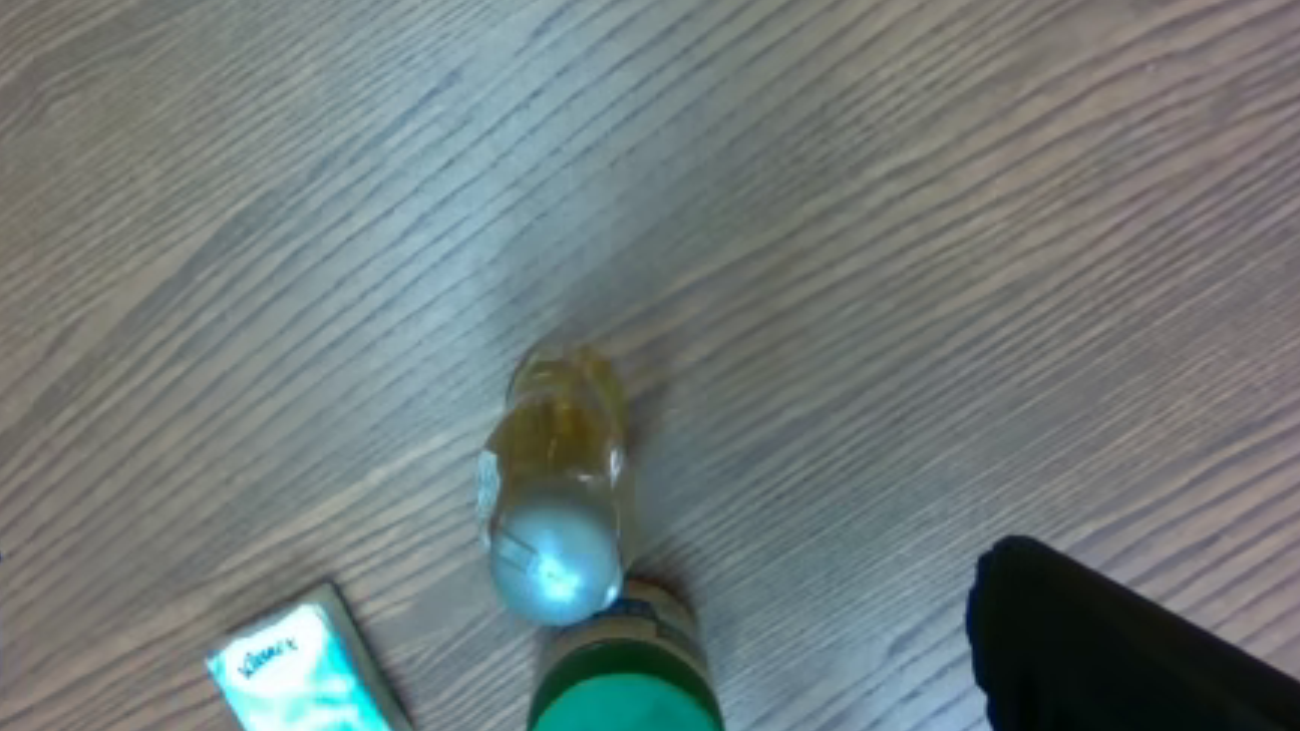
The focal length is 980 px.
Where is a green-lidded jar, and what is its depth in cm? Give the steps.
Location: (624, 714)
Endpoints: (540, 675), (708, 675)
Apparent size = 708 − 540 = 168 px
Actual size ≈ 5.6 cm
Distance from the camera = focal length × actual size ÷ apparent size = 980 × 5.6 ÷ 168 = 32.7 cm
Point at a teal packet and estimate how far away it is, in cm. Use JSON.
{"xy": [296, 675], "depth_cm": 37.7}
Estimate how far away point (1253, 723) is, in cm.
6.0
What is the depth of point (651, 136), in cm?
38.7
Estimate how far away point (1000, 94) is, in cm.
37.6
